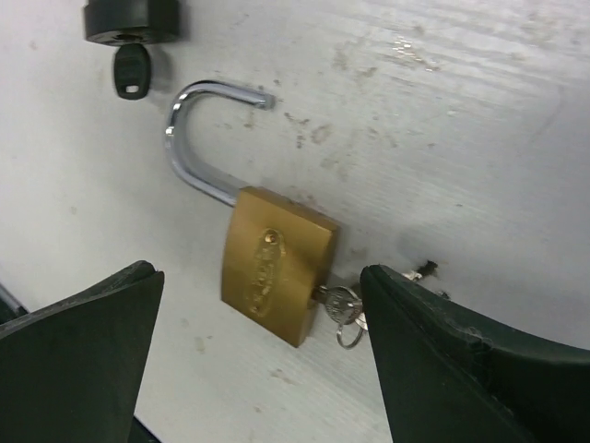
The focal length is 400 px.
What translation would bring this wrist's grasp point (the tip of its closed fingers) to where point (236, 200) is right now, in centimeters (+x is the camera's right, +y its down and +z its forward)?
(-1.5, -2.8, 4.3)

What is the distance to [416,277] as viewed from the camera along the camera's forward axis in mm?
171

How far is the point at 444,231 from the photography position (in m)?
0.162

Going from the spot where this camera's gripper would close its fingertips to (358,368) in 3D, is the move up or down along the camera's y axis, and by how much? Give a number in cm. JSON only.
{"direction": "down", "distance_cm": 5.3}

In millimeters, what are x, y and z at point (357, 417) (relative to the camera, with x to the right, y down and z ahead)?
(31, 98, 202)

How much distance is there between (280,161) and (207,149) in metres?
0.046

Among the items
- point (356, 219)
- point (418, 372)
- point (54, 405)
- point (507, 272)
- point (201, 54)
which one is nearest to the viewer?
point (54, 405)

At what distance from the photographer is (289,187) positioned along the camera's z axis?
7.58 inches

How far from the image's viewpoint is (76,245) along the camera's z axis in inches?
11.77

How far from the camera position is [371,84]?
16.3cm

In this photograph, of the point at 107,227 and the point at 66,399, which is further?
the point at 107,227

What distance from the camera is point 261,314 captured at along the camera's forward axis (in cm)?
20.2

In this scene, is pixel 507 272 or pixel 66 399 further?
pixel 507 272

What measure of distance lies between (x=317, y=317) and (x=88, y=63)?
8.35 inches

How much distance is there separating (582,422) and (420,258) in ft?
0.382

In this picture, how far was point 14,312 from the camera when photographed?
0.381 metres

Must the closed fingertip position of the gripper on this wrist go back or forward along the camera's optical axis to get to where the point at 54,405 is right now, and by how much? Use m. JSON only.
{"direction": "back", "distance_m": 0.075}

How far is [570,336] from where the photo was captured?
148 millimetres

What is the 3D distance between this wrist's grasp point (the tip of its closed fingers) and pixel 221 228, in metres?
0.077

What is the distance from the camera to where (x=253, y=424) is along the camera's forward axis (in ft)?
0.791

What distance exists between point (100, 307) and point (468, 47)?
145mm

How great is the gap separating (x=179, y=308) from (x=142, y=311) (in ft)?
0.428

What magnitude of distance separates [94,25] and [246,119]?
95 mm

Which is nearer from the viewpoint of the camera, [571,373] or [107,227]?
[571,373]

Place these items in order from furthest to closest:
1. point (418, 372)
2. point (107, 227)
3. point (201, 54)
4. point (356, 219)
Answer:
point (107, 227), point (201, 54), point (356, 219), point (418, 372)

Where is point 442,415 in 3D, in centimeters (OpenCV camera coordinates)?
(3.1, 4.1, 8.6)

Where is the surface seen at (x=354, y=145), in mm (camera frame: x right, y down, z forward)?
(25, -32, 172)
